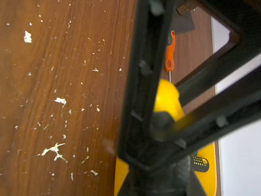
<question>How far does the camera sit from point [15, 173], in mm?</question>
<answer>224 millimeters</answer>
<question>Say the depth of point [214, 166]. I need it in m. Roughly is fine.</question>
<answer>0.39 meters</answer>
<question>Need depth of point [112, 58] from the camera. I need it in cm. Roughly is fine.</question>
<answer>34 centimeters</answer>
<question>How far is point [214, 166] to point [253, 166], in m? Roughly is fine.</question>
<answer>0.22 meters</answer>
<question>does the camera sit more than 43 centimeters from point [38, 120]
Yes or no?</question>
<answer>No</answer>
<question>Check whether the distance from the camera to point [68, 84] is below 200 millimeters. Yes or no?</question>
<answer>No</answer>
